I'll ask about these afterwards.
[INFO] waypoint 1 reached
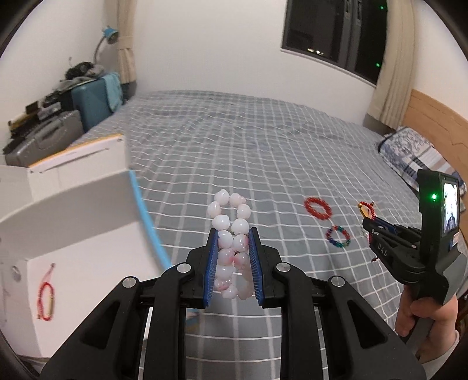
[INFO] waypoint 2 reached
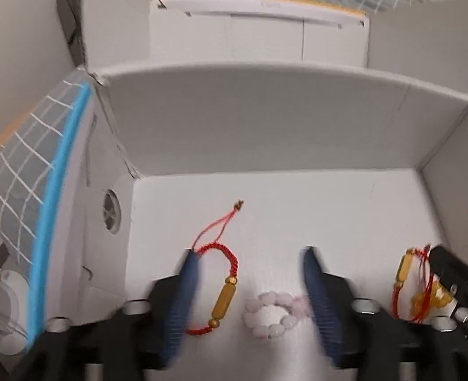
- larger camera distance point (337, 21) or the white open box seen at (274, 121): Point (337, 21).
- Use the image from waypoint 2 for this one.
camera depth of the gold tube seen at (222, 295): 20 cm.
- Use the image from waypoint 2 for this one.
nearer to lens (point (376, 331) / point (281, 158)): Point (376, 331).
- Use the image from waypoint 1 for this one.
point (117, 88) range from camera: 80 cm.
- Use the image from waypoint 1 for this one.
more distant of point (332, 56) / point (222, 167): Point (332, 56).
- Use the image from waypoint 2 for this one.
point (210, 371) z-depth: 17 cm.
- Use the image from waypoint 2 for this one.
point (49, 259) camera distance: 10 cm.
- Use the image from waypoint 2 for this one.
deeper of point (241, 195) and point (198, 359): Point (241, 195).
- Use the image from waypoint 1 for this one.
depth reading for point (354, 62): 83 cm.
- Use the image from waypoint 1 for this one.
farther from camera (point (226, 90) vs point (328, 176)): Point (226, 90).
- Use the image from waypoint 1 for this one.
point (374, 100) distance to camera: 88 cm.
